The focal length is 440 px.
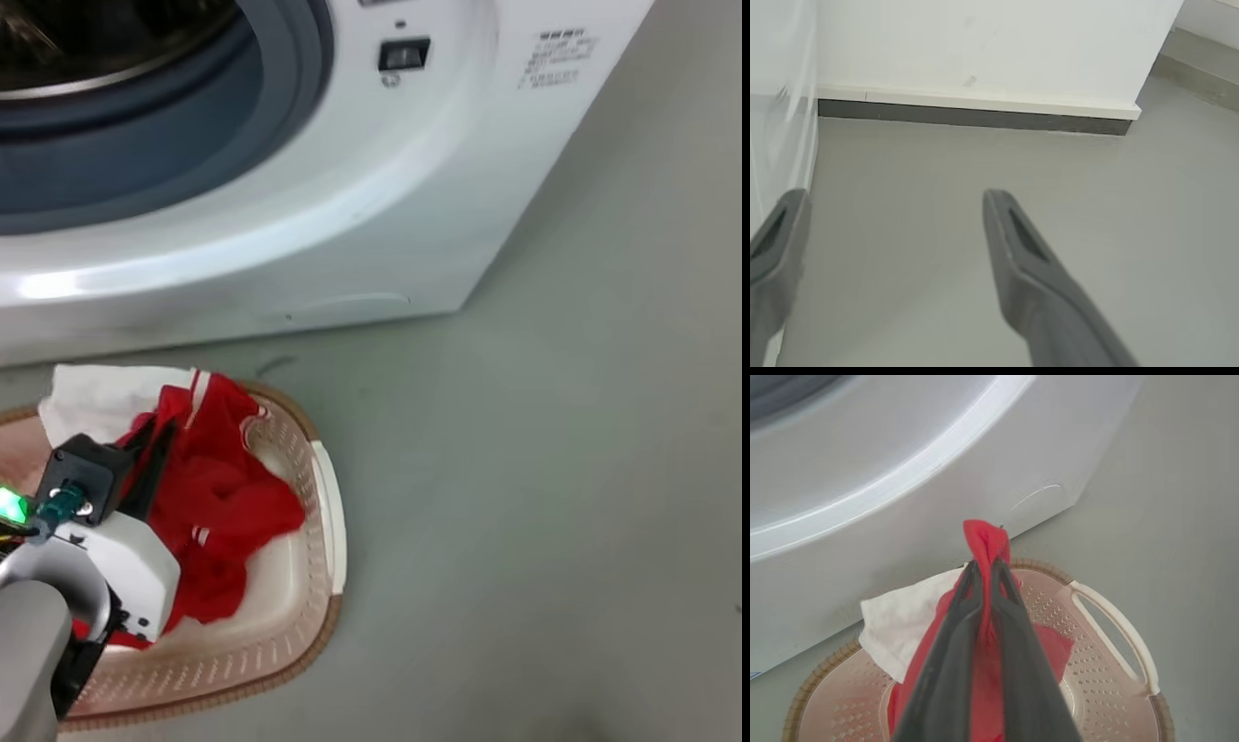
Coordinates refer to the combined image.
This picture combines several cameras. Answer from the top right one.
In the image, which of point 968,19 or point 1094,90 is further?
point 1094,90

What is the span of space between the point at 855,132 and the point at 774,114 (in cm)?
51.8

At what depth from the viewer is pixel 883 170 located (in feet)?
2.670

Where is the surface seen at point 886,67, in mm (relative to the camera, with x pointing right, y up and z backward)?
(-218, 238, -865)

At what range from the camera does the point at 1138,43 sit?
0.933 m

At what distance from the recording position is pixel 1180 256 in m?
0.811

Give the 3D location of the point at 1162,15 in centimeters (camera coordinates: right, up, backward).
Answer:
(30.8, 31.7, -90.4)

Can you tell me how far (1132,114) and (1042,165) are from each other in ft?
0.799

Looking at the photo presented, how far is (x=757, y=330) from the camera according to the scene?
2.80 inches

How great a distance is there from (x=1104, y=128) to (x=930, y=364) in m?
0.687

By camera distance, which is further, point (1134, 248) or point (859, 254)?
point (1134, 248)

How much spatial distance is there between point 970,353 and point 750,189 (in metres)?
0.382

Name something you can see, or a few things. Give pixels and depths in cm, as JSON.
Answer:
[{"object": "dark skirting", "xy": [972, 115], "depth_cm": 96.7}]

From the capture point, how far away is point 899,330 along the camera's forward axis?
0.575 meters

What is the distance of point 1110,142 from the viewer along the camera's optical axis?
105.0 cm

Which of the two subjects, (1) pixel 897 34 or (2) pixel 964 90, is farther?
(2) pixel 964 90

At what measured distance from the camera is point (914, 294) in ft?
2.050

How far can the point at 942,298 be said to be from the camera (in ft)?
2.075
